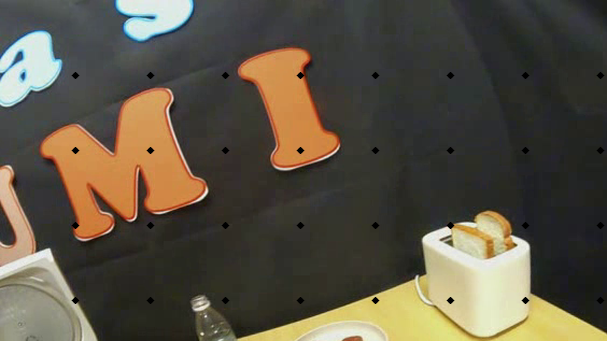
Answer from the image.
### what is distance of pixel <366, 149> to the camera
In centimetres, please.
77.3 centimetres

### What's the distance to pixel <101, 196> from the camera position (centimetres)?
69.5 centimetres

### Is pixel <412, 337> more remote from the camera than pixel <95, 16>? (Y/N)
N

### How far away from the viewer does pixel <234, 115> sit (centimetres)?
73.6 centimetres

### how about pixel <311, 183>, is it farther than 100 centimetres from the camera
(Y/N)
N

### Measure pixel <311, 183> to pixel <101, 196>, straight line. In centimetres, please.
48.6 centimetres

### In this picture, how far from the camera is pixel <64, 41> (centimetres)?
67.0 centimetres

